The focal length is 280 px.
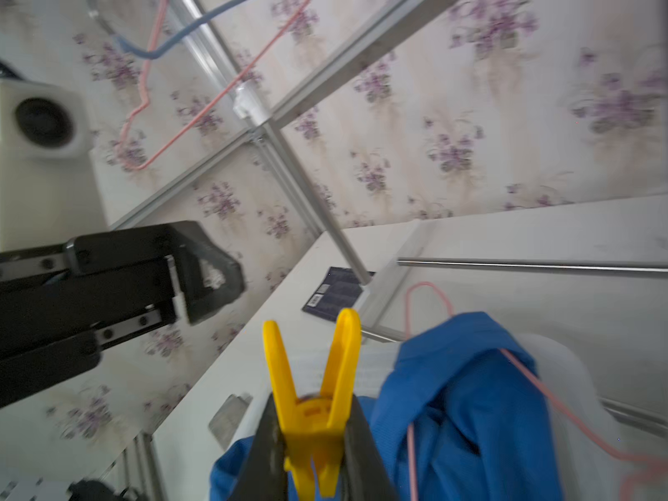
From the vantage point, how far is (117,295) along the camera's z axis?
16.0 centimetres

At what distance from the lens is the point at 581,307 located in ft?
1.166

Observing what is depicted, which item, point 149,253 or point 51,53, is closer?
point 149,253

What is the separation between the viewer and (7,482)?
32.0cm

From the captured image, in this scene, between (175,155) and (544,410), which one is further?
(175,155)

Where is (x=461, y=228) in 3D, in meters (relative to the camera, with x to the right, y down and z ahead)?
(0.256, -0.042, 0.589)

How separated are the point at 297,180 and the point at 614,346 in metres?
0.414

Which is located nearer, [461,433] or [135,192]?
[461,433]

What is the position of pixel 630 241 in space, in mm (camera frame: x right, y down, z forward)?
(380, -12, 388)

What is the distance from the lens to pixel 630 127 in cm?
42.0

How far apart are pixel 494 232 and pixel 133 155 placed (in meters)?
0.836

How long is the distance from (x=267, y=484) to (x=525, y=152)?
1.989 feet

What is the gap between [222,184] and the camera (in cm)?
82.3

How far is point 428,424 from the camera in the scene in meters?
0.248

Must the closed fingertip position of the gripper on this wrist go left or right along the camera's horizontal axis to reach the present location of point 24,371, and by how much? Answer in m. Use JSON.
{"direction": "left", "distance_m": 0.140}

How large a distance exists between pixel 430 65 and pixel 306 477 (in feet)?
1.970

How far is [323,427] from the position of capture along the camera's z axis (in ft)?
0.238

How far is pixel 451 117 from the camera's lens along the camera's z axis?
21.52 inches

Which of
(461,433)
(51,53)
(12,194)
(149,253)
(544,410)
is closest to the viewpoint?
(12,194)

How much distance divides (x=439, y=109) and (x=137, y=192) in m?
0.725

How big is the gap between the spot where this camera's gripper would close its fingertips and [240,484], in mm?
42

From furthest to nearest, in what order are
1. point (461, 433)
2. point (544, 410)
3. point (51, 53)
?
point (51, 53) → point (461, 433) → point (544, 410)

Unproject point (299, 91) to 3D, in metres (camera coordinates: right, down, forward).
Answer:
(-0.081, -0.342, 0.639)

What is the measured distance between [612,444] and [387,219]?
649mm

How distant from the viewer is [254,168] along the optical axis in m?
0.891

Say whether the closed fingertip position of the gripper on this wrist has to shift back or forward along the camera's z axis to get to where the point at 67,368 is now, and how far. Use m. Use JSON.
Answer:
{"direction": "forward", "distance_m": 0.039}

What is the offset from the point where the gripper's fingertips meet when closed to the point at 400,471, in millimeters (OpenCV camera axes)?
(56, 108, 125)
